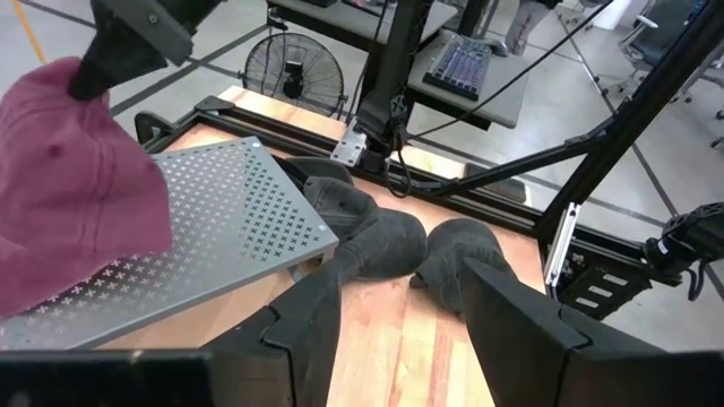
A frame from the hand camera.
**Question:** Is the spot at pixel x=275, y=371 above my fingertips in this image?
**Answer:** no

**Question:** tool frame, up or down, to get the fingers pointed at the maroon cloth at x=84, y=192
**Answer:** down

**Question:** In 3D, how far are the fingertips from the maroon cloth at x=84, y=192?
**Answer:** approximately 295 millimeters

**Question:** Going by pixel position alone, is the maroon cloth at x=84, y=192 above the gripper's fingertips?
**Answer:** yes

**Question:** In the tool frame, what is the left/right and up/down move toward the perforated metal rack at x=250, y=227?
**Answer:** left: 139 millimeters, down: 105 millimeters

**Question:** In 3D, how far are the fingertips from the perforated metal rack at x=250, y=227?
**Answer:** approximately 329 millimeters

